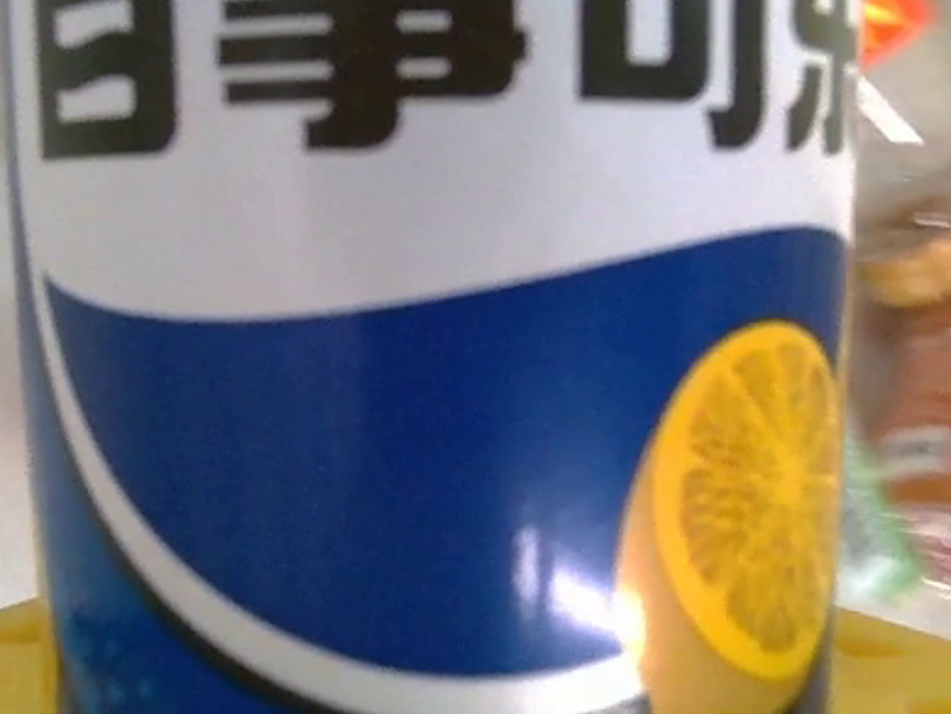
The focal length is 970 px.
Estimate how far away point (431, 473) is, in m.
0.052
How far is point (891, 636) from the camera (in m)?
0.081
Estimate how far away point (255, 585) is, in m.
0.053
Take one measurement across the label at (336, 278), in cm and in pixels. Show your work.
Actual size ≈ 5.4 cm
Edges: (20, 278), (842, 278)
Size in the image = 842 - 20 = 822 px
